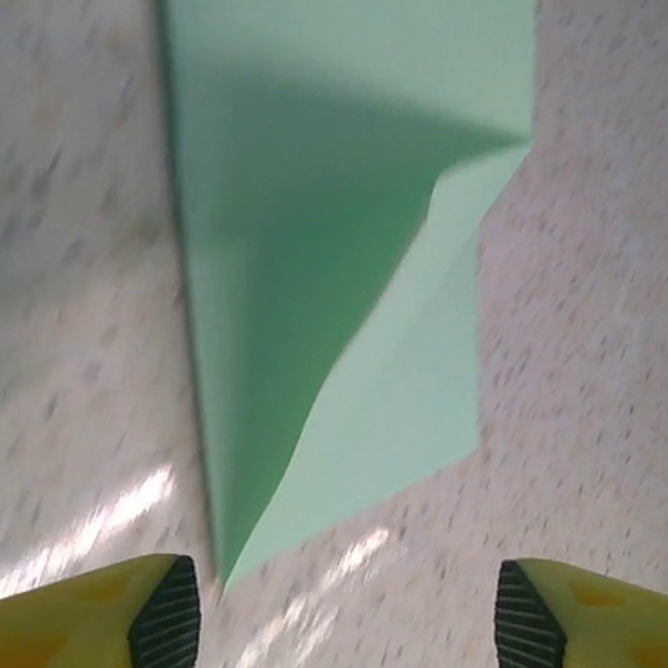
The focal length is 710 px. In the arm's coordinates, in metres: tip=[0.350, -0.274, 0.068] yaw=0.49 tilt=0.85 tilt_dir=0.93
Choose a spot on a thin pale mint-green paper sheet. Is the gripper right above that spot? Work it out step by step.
Thin pale mint-green paper sheet: pixel (351, 31)
Going straight down, the gripper lands at: (131, 480)
Offset right in the picture ≈ 0.057 m
Offset up in the picture ≈ 0.090 m
Picture right, in the arm's axes = (cos(yaw), sin(yaw)) = (cos(0.49), sin(0.49)) = (0.882, 0.471)
Picture up, in the arm's axes = (-sin(yaw), cos(yaw)) = (-0.471, 0.882)
Move = offset right × picture right + offset up × picture up = 0.057 × (0.882, 0.471) + 0.090 × (-0.471, 0.882) = (0.008, 0.106) m
Target = tip + move = (0.350, -0.274) + (0.008, 0.106) = (0.358, -0.168) m
Length of the move = √(0.008² + 0.106²) = 0.106 m
Lined up (within 0.02 m)? 0.106 ≥ 0.02, so no
